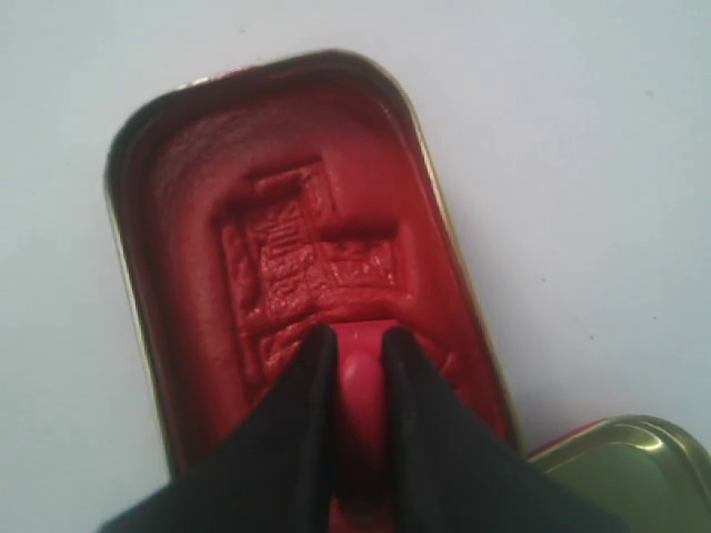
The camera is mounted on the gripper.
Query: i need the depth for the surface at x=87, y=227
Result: 159 mm.
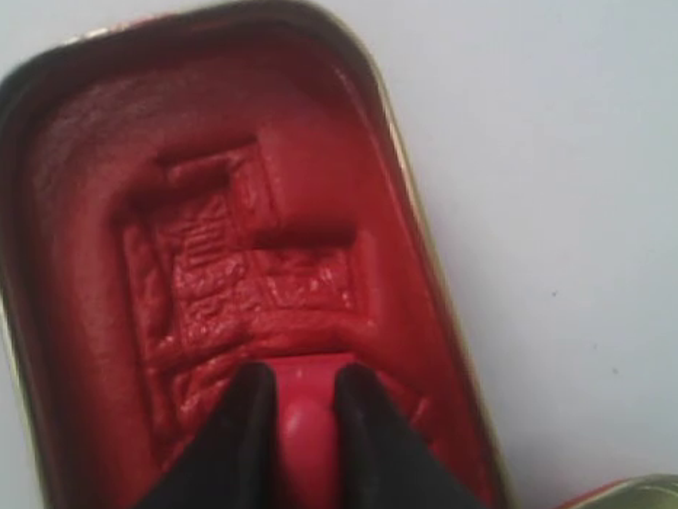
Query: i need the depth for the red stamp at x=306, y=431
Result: 98 mm.
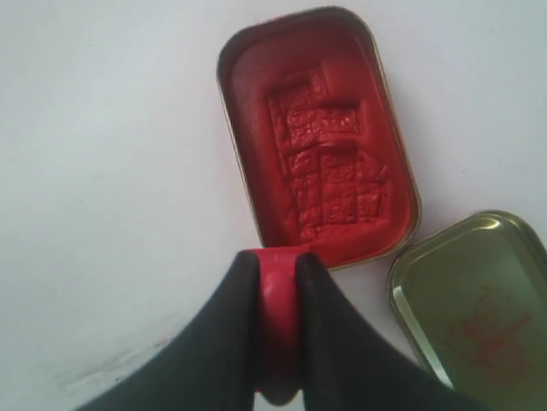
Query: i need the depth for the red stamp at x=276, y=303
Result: 99 mm.
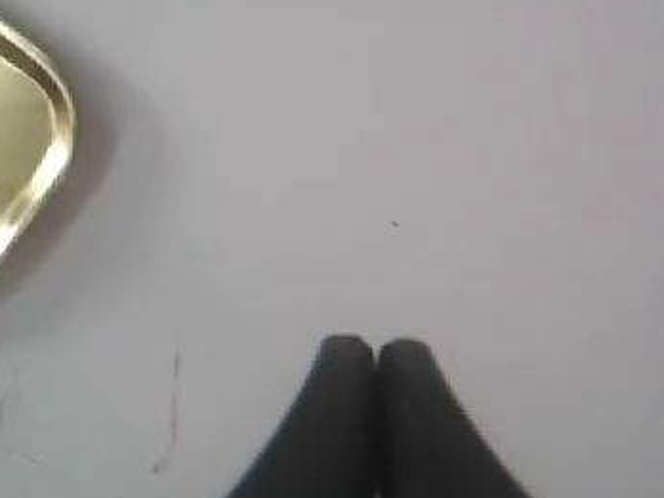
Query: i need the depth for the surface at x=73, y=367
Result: 265 mm.
